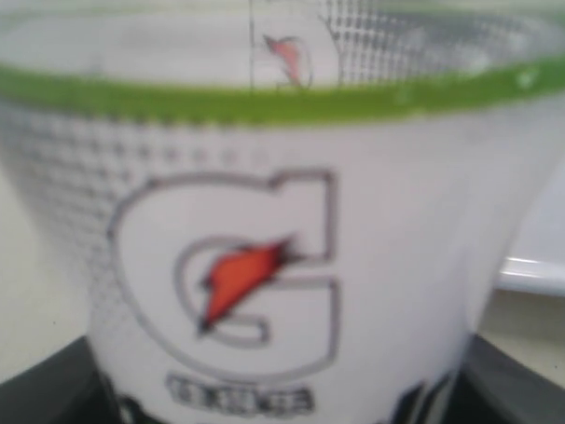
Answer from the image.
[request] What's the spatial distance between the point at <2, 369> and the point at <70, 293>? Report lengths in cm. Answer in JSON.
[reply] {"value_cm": 3.6}
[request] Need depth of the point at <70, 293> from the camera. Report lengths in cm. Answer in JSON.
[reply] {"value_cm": 20.2}
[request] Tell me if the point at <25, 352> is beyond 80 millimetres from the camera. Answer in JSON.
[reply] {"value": true}
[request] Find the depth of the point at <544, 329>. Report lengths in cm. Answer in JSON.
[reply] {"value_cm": 17.1}
